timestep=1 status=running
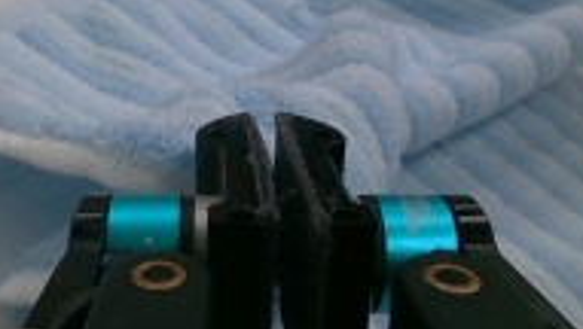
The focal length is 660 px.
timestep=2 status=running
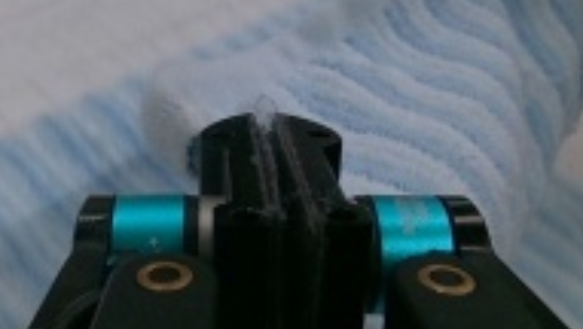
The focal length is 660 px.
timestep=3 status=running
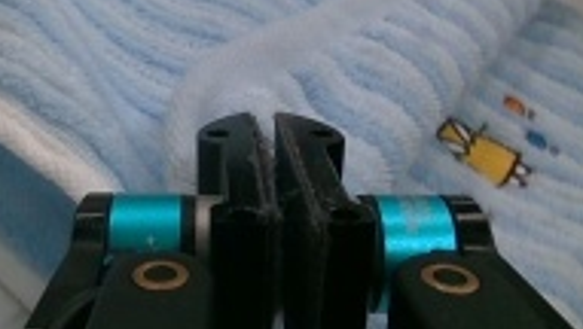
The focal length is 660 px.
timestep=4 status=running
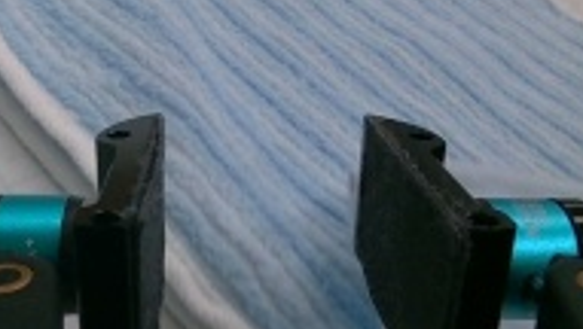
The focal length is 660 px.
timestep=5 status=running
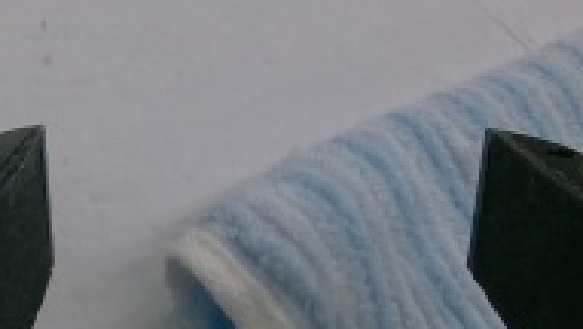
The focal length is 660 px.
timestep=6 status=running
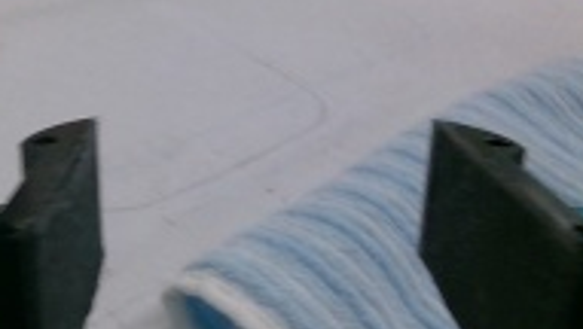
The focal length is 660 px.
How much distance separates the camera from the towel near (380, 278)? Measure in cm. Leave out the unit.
19.3
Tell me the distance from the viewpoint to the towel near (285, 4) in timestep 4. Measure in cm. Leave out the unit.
23.5
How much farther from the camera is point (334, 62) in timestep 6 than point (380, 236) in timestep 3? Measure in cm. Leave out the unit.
27.8
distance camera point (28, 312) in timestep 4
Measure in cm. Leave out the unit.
6.0
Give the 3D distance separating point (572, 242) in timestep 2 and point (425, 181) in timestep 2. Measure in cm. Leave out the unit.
14.2
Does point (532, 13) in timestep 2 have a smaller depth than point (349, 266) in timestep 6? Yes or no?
no
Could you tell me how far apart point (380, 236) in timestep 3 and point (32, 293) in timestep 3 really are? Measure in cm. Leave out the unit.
7.9
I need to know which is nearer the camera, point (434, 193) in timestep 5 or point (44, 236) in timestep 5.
point (44, 236) in timestep 5
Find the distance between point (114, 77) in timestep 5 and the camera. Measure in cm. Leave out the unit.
15.3
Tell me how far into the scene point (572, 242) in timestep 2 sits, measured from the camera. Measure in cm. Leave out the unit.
29.3
